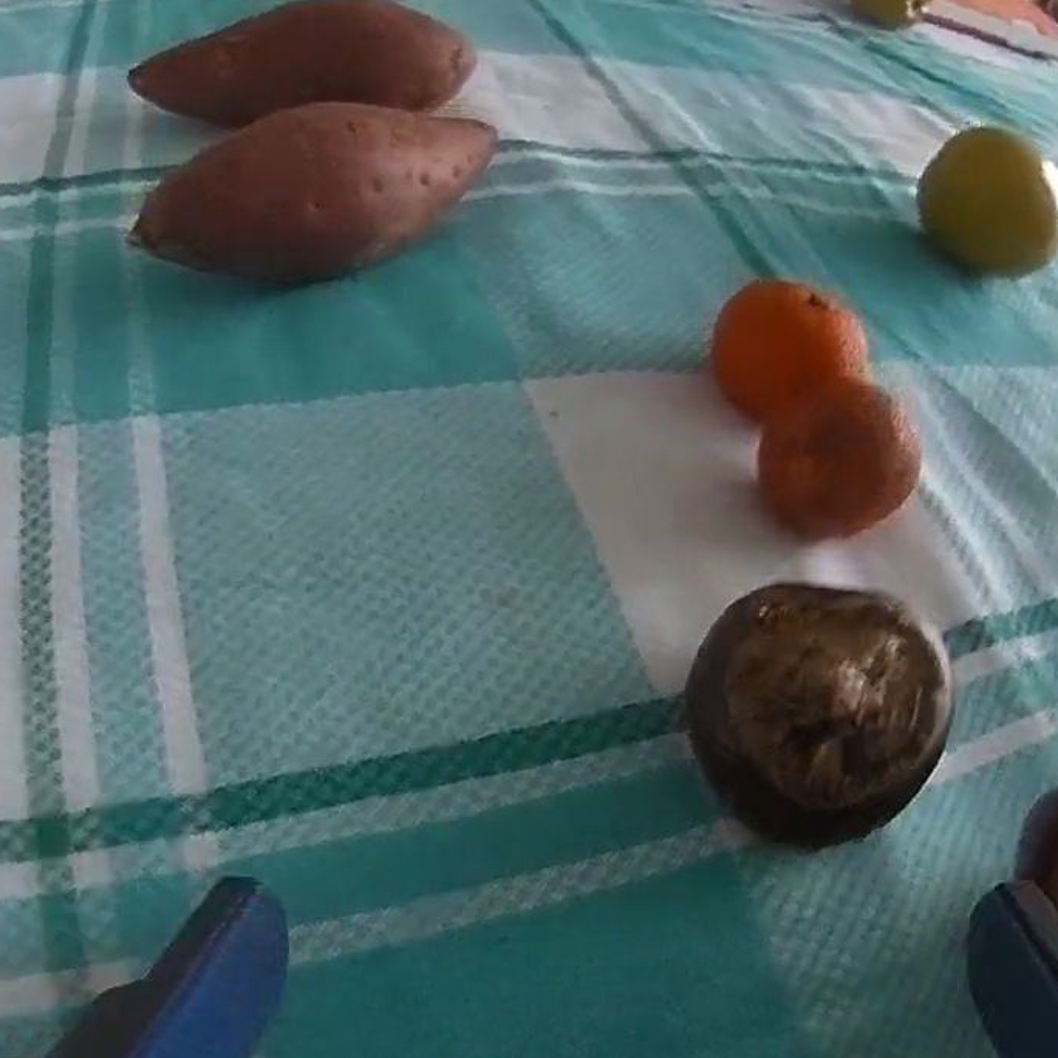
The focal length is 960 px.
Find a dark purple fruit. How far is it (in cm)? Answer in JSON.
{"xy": [820, 698], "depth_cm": 13.4}
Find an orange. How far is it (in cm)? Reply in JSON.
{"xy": [786, 334], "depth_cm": 19.3}
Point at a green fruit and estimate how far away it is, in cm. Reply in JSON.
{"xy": [992, 201], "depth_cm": 25.9}
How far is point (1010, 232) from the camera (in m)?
0.264
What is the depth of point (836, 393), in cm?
17.6
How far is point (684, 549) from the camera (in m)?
0.177
